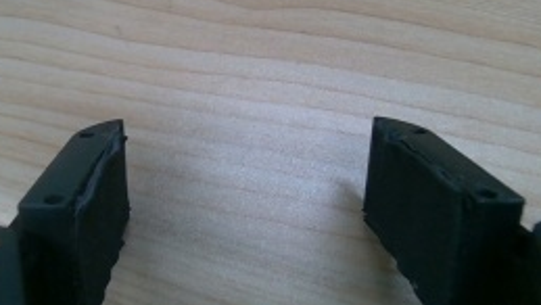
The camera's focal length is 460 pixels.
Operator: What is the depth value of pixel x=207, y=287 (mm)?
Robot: approx. 102 mm
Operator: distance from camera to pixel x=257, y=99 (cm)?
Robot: approx. 12.7 cm
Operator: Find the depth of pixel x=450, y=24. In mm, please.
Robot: approx. 149 mm
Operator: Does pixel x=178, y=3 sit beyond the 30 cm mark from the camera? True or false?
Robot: false
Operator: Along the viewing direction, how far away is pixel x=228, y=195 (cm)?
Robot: approx. 11.3 cm
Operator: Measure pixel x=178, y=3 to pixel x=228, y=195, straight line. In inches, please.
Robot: approx. 2.6 in
